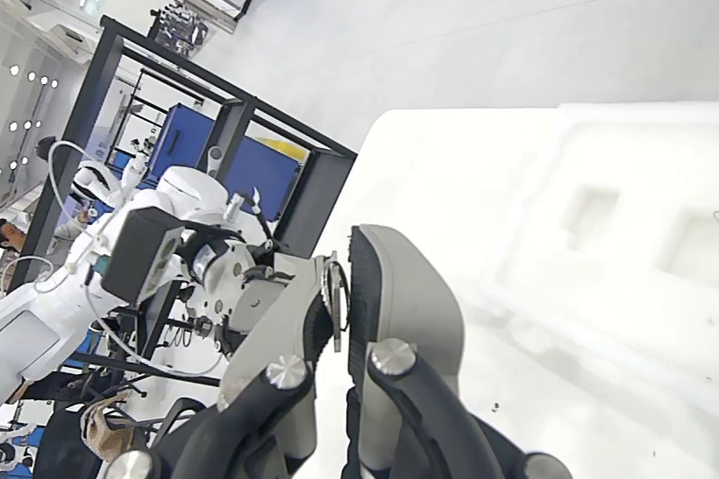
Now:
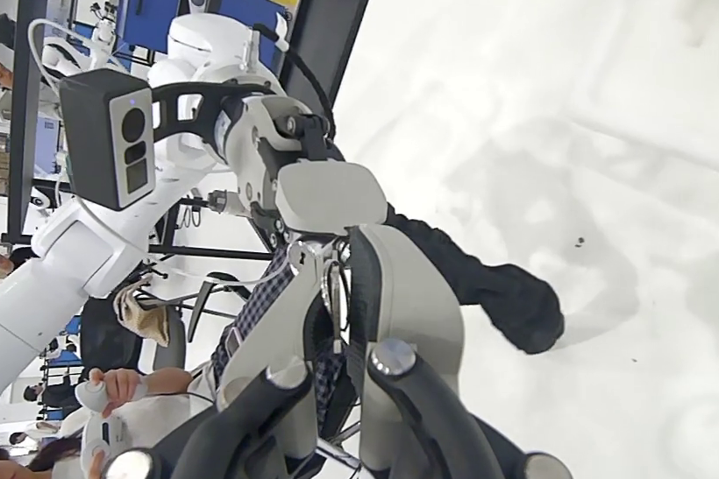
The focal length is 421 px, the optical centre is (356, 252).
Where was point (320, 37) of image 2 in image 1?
[318, 190]
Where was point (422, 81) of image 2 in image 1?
hidden
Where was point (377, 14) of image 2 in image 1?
[355, 186]
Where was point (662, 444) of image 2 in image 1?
out of view
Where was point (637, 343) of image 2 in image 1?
out of view
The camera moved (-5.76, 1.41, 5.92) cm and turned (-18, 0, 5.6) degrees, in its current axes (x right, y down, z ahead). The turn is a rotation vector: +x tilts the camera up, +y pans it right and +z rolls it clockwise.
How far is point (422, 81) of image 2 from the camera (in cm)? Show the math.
In image 1: hidden, so can't triangulate
Depth ≈ 54.2 cm
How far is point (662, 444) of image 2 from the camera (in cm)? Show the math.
In image 1: out of view, so can't triangulate
Depth ≈ 30.6 cm
